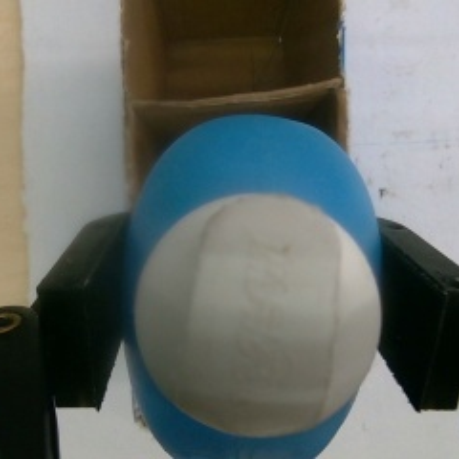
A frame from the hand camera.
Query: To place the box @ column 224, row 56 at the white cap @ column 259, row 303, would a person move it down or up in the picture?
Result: Down
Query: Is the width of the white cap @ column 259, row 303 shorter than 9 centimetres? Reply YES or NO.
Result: YES
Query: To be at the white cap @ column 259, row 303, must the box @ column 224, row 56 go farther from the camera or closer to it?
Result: Closer
